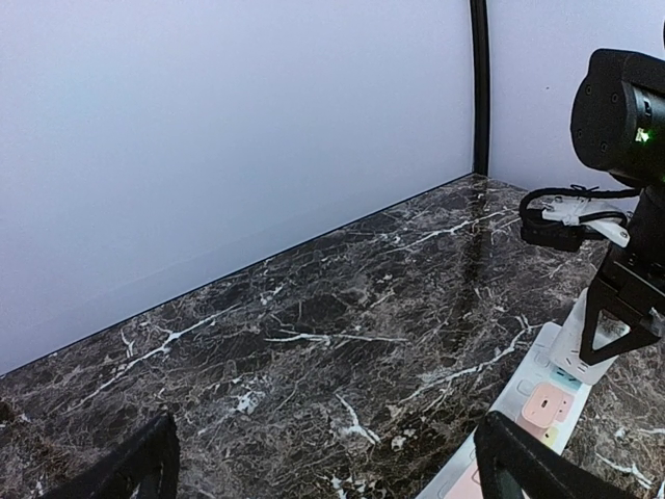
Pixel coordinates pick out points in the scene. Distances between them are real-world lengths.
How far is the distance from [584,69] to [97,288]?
98.5 cm

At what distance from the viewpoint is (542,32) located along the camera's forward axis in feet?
1.872

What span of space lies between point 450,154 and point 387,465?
0.711m

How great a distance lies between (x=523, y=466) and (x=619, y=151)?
15.5cm

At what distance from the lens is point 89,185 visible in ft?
1.360

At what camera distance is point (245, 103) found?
49.7cm

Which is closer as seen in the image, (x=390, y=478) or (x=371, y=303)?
(x=390, y=478)

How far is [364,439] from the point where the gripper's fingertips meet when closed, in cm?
23.7

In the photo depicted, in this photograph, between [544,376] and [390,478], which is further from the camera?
[544,376]

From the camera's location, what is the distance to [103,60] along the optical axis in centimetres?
36.2

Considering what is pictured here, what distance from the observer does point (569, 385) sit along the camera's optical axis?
263 mm

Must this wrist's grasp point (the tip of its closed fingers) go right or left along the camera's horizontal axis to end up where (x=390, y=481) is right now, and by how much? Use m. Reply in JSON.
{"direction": "right", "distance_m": 0.053}

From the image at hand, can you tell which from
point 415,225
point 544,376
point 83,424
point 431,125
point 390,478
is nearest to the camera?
point 390,478

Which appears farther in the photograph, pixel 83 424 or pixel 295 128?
pixel 295 128

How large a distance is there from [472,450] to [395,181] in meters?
0.573

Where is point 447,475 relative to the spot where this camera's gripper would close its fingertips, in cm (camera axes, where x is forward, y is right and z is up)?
(13.1, 9.1, -11.7)

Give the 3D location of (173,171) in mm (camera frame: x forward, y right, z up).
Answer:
(477, -218, 115)

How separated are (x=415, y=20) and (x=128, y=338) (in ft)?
2.498

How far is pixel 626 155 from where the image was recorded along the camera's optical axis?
12.9cm

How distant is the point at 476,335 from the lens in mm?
382

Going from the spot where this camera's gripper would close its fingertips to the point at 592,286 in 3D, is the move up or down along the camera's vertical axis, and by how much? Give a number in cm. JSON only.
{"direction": "up", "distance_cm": 2.9}

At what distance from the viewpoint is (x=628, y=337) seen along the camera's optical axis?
184 millimetres

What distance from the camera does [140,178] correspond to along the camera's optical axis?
453 millimetres

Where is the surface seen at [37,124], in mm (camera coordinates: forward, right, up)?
(343, -375, 166)

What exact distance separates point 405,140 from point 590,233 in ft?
1.730

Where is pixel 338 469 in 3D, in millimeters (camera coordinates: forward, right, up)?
(270, 12, -190)

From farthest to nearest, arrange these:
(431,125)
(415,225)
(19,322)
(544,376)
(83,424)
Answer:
1. (431,125)
2. (415,225)
3. (19,322)
4. (83,424)
5. (544,376)
